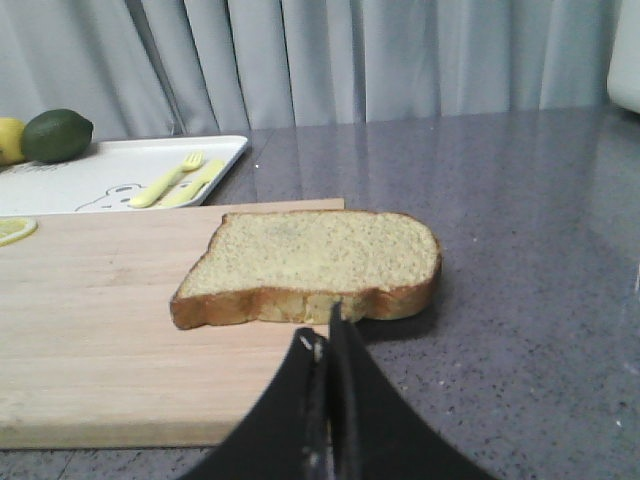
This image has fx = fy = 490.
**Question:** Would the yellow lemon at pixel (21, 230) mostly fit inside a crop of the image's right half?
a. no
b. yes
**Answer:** a

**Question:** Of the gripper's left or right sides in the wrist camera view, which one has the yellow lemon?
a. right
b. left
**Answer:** b

